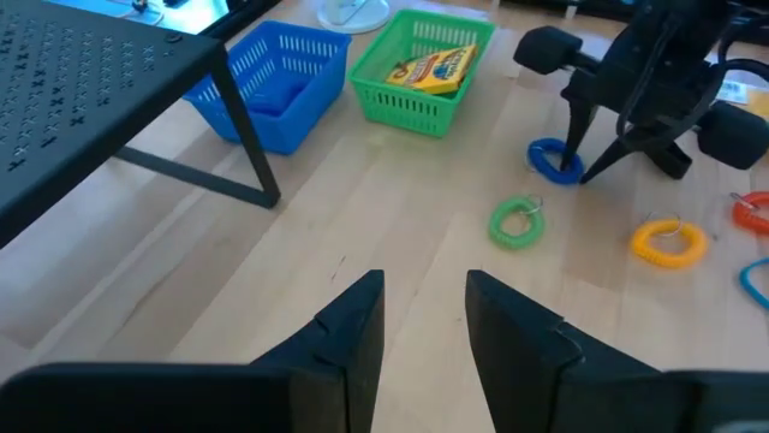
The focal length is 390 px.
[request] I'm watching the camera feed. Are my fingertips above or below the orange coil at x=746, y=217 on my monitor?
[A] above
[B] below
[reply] [B] below
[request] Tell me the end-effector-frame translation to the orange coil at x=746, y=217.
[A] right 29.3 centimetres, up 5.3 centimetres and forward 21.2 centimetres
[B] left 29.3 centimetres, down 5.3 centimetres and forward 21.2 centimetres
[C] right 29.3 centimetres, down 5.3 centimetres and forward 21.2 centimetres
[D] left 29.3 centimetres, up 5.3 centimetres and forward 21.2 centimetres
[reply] [C] right 29.3 centimetres, down 5.3 centimetres and forward 21.2 centimetres
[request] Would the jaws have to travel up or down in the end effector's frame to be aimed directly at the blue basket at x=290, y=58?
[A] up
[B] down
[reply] [A] up
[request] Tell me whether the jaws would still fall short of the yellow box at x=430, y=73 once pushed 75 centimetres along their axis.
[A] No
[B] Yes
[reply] [A] No
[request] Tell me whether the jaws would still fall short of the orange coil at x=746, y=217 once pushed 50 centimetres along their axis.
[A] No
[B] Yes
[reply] [A] No
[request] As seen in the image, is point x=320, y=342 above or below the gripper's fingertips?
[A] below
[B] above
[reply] [A] below
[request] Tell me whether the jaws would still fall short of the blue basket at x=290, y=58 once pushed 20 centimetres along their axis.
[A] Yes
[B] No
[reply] [A] Yes
